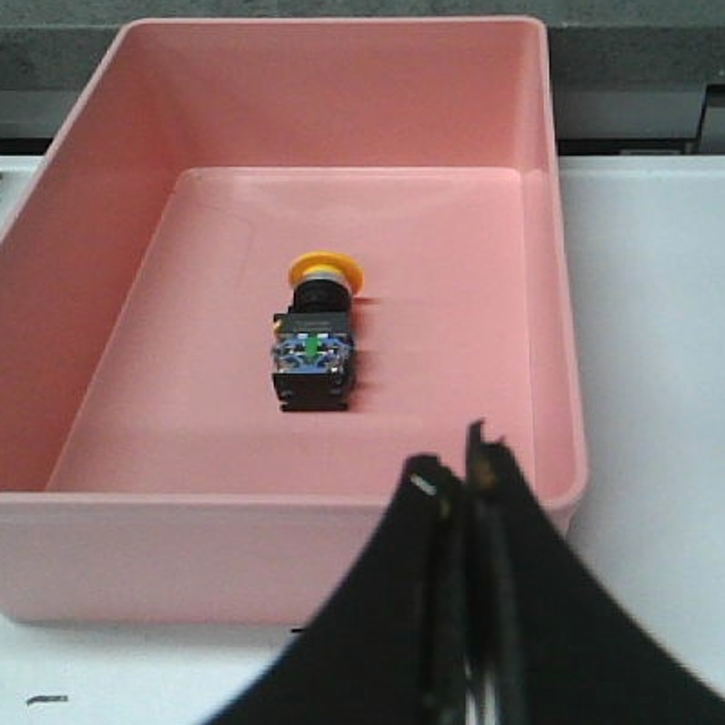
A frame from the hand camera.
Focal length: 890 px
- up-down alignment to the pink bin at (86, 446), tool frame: down by 15.1 cm
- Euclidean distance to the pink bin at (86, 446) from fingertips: 35.2 cm
